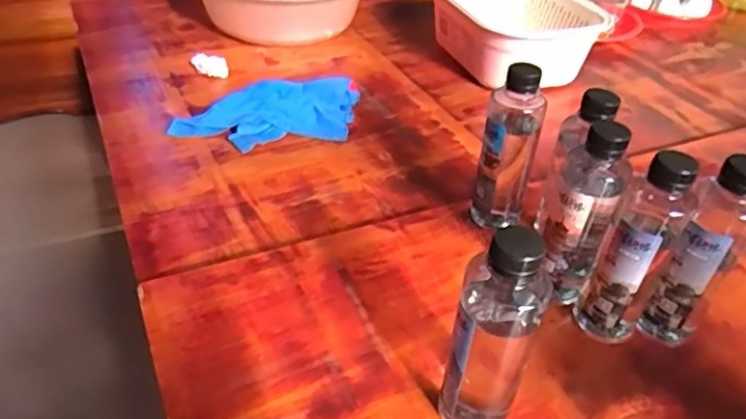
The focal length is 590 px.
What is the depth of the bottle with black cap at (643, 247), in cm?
48.2
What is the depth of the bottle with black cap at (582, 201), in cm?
51.0
